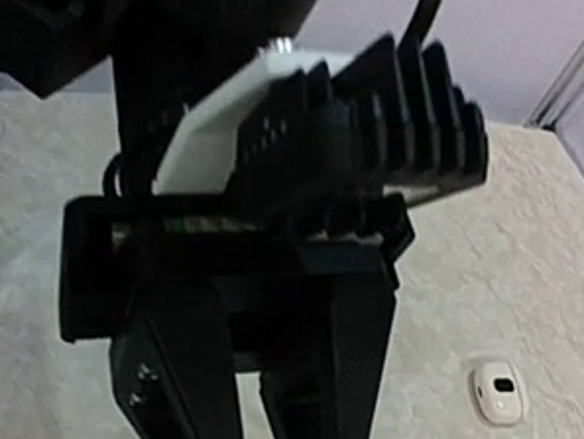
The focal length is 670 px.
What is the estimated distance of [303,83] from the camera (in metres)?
0.115

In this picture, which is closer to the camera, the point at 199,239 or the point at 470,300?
the point at 199,239

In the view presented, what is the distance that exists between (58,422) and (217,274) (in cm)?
28.4

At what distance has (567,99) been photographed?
0.865m

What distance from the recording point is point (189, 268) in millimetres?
164

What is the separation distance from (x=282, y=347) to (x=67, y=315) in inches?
2.62

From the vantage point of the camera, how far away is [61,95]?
1.952 ft

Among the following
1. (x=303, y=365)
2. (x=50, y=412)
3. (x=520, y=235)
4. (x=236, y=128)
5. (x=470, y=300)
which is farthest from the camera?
(x=520, y=235)

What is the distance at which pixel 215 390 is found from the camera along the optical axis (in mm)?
156

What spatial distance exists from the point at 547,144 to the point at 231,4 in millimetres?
723

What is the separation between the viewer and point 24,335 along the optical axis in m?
0.425

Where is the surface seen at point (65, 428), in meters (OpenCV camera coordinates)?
(-0.142, 0.130, 0.391)

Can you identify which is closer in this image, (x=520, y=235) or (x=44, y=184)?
(x=44, y=184)

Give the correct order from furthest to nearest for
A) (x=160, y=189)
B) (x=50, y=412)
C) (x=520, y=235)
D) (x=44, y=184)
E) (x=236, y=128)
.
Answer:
(x=520, y=235) → (x=44, y=184) → (x=50, y=412) → (x=160, y=189) → (x=236, y=128)

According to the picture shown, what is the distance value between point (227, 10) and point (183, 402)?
0.375 feet

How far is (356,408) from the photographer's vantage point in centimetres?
16.8

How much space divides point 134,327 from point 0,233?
14.13 inches

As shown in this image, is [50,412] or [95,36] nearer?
[95,36]

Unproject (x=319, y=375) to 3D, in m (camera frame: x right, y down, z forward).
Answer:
(0.007, 0.041, 0.175)

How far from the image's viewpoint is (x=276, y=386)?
0.690ft

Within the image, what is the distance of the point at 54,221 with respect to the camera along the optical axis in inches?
19.55

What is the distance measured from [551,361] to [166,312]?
1.648 ft

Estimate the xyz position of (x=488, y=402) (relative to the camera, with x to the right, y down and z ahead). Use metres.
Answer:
(0.155, 0.140, 0.495)
